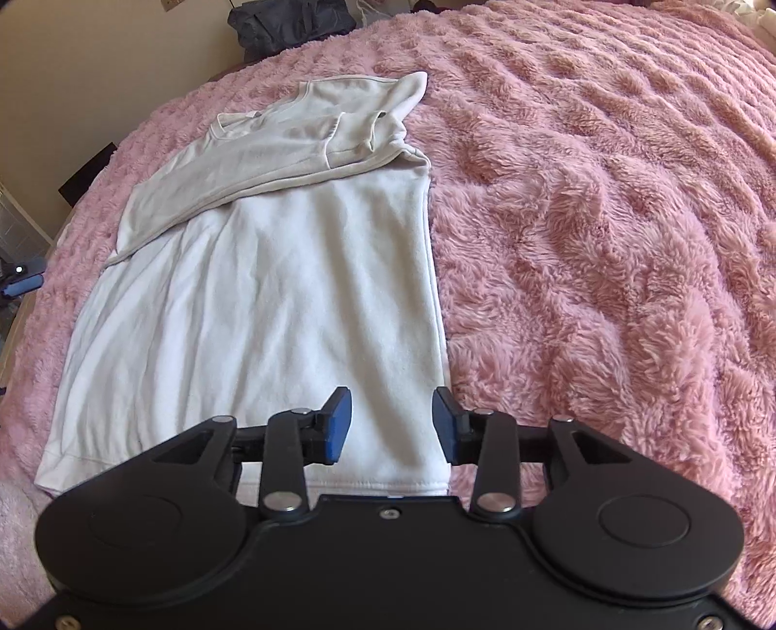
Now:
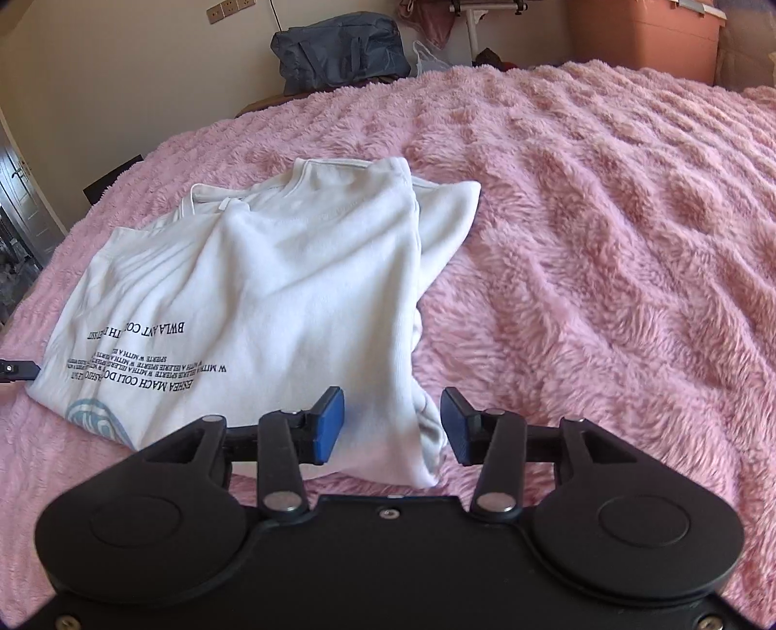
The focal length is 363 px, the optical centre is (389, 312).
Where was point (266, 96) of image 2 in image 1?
[227, 67]
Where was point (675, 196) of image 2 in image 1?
[553, 64]
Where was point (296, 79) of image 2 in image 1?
[256, 46]
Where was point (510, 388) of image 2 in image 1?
[458, 140]
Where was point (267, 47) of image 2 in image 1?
[224, 23]
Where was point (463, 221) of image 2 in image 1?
[419, 89]
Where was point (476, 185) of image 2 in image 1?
[424, 73]
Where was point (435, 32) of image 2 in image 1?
out of view
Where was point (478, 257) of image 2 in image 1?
[431, 103]
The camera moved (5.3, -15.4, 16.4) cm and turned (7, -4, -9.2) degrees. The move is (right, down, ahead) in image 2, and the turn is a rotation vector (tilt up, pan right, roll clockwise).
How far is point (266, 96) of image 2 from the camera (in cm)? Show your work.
Same point in image 1: (227, 67)
Lens distortion: too large to triangulate
Estimated depth ≈ 141.5 cm
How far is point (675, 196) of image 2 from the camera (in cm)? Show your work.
Same point in image 1: (553, 64)
Lens distortion: too large to triangulate
Estimated depth ≈ 23.0 cm
